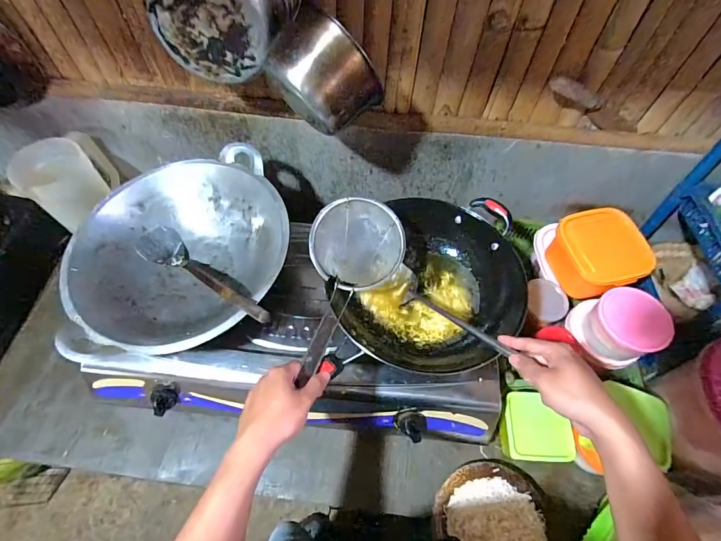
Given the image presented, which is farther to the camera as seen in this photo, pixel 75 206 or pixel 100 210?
pixel 75 206

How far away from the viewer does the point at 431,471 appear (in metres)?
0.66

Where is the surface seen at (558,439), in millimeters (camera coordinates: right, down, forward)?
(329, 280, 626)

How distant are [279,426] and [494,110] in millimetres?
603

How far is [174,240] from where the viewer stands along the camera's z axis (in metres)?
0.70

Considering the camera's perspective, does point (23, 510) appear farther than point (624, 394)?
Yes

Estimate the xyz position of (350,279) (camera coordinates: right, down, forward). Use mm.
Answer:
(-16, 14, 603)

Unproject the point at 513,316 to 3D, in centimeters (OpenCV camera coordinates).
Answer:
(24.8, 7.5, 61.0)

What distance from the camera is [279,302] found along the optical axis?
2.207 ft

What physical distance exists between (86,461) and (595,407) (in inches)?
30.80

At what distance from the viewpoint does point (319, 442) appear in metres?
0.69

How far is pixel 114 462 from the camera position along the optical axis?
65.4 cm

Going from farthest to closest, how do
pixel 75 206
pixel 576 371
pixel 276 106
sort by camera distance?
pixel 75 206 > pixel 276 106 > pixel 576 371

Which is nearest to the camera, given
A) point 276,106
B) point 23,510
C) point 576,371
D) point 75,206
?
point 576,371

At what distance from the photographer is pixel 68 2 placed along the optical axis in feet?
1.93

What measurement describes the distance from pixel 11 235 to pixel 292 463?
0.72 metres

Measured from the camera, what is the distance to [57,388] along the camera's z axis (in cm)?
71.1

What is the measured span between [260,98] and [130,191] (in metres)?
0.29

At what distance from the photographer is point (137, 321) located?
0.59 meters

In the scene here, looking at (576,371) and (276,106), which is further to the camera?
(276,106)

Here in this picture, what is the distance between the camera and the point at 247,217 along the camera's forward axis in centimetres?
69.7

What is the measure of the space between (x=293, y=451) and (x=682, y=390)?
2.142 feet

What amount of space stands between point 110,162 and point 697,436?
122.8 cm
